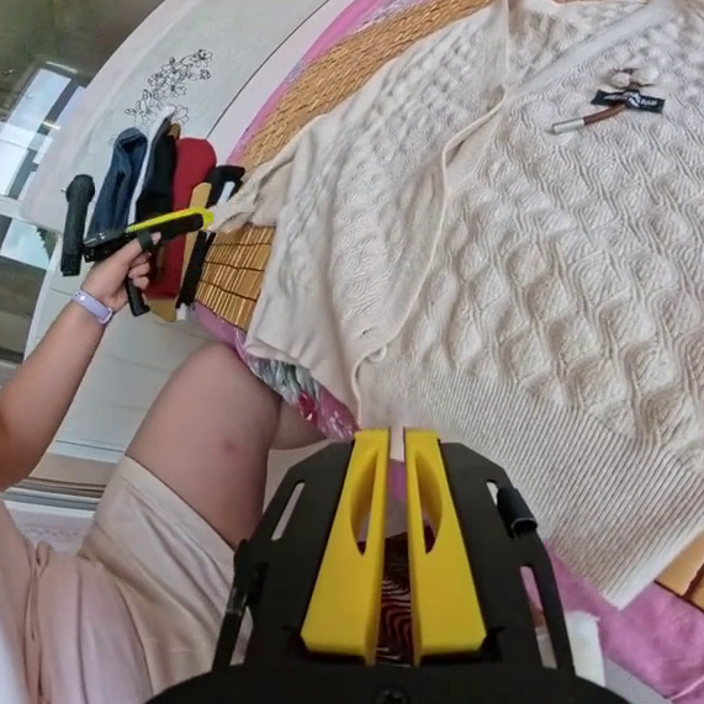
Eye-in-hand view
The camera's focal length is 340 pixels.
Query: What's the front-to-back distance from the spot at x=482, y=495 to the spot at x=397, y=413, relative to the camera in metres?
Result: 0.144m
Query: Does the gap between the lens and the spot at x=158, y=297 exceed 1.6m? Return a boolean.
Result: false
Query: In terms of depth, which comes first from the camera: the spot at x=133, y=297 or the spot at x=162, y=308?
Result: the spot at x=133, y=297
